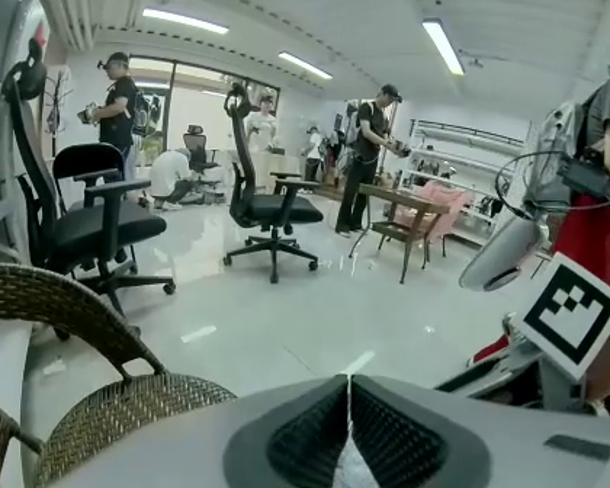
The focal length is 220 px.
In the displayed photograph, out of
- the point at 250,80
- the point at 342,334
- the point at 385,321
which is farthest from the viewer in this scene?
the point at 250,80

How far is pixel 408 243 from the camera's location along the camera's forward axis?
1572 millimetres

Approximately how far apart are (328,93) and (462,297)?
5475 mm

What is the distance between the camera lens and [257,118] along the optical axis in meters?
3.21

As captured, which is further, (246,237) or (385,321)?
(246,237)

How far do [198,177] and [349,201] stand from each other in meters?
3.29

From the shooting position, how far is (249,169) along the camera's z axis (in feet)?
3.96

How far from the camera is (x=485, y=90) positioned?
2608mm

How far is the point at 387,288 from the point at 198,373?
127.3 centimetres

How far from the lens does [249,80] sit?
425.4 centimetres

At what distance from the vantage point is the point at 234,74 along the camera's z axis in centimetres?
407.9

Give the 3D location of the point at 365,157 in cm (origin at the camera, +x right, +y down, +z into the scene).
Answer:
(59.6, -90.2, 214.3)

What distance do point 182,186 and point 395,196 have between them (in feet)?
8.16

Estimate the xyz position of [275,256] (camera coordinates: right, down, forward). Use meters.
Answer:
(-0.198, 0.080, 1.461)

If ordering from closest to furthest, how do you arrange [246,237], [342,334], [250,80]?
[342,334] → [246,237] → [250,80]

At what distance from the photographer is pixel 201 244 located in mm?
1793

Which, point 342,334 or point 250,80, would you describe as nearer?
point 342,334

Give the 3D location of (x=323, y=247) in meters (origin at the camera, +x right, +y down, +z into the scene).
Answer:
(0.169, 0.033, 2.061)

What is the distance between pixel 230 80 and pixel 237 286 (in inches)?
189.08

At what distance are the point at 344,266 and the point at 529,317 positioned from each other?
1.65 metres

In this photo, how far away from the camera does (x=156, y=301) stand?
3.473 feet

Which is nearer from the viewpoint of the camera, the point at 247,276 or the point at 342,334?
the point at 342,334

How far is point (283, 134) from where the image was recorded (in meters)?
4.93
